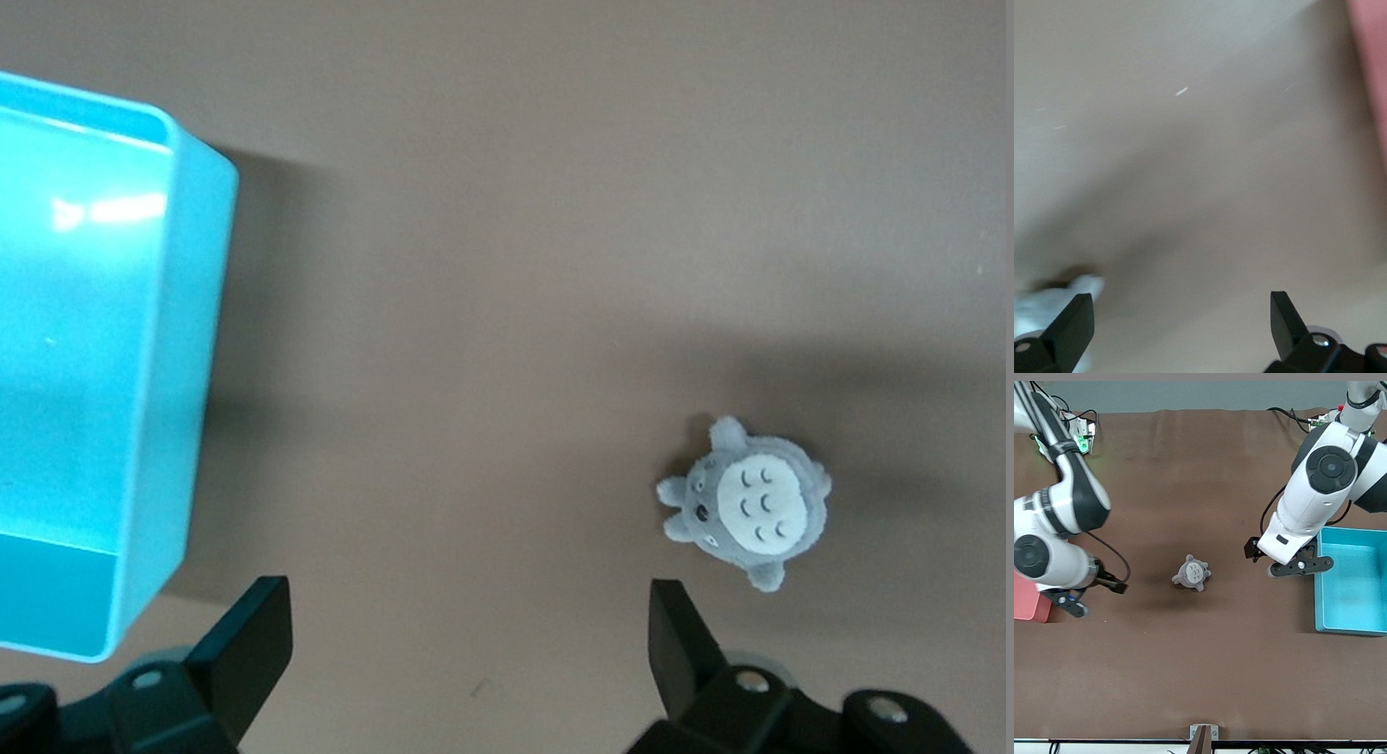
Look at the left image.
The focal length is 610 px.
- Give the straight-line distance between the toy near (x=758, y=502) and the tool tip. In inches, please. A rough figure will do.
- Approximately 11 in
